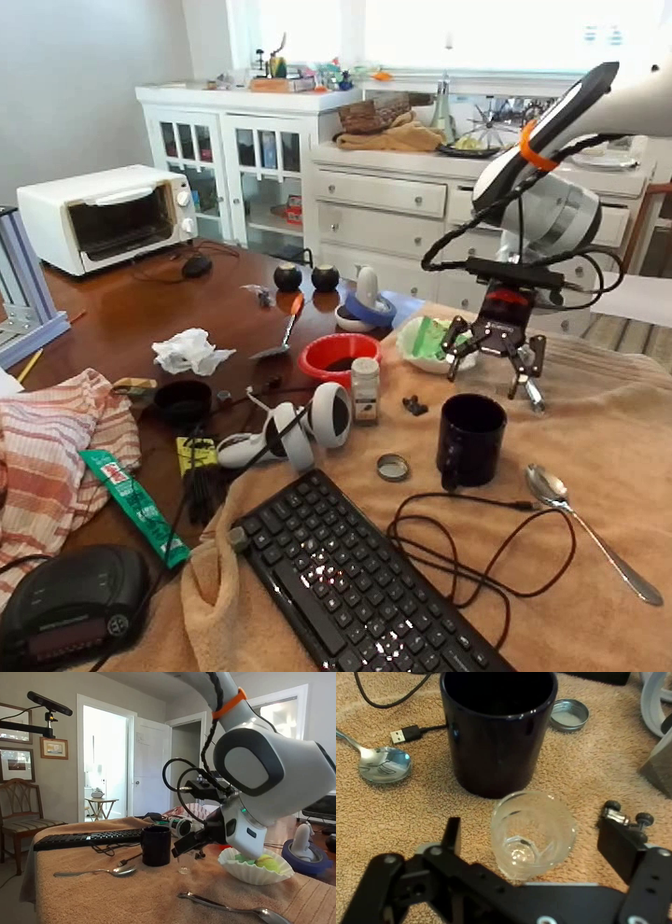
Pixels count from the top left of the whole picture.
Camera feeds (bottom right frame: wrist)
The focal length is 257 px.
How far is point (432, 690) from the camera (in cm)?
30.6
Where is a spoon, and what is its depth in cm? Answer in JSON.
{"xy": [384, 764], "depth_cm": 23.3}
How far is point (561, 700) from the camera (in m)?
0.29
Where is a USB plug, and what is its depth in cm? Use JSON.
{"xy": [405, 735], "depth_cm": 26.8}
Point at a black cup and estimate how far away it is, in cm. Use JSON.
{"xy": [496, 752], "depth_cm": 18.4}
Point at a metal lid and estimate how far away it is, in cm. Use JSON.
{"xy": [569, 715], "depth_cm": 28.8}
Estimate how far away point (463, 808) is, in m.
0.23
